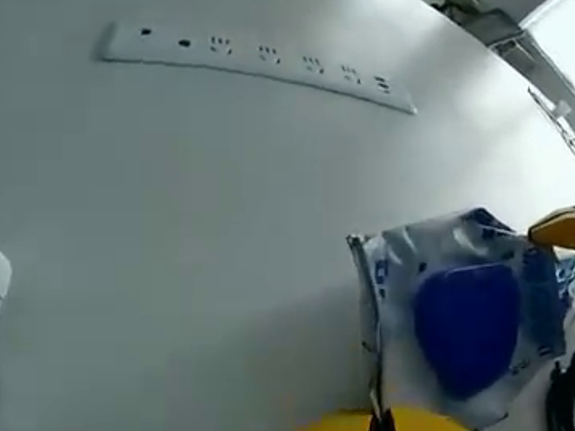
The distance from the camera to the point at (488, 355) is 147 mm.
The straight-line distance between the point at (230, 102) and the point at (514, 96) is 825 mm.
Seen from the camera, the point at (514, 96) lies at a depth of 709 mm.
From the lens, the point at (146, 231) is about 147 mm away.
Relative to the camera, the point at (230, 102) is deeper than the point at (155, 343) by 91 mm.
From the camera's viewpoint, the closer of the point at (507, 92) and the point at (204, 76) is the point at (204, 76).
